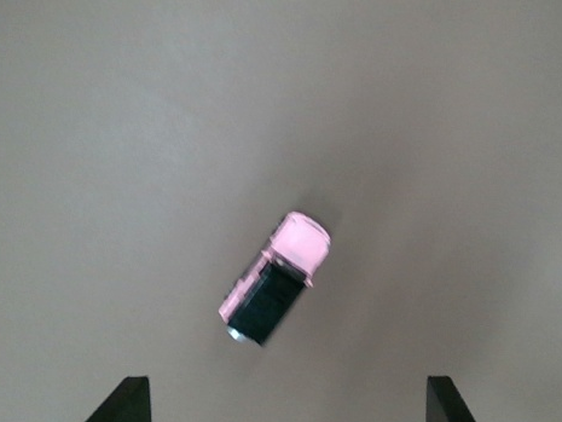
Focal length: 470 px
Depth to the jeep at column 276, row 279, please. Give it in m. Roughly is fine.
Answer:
The jeep at column 276, row 279 is at a depth of 0.43 m.
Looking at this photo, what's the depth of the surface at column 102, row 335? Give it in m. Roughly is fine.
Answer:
From the viewpoint of this photo, the surface at column 102, row 335 is 0.46 m away.
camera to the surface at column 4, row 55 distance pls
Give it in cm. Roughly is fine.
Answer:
The surface at column 4, row 55 lies at roughly 42 cm from the camera.
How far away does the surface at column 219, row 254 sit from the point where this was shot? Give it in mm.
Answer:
Along the camera's viewing axis, the surface at column 219, row 254 is 465 mm out.
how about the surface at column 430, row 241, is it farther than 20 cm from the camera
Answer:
Yep
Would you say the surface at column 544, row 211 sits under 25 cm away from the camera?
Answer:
Nope
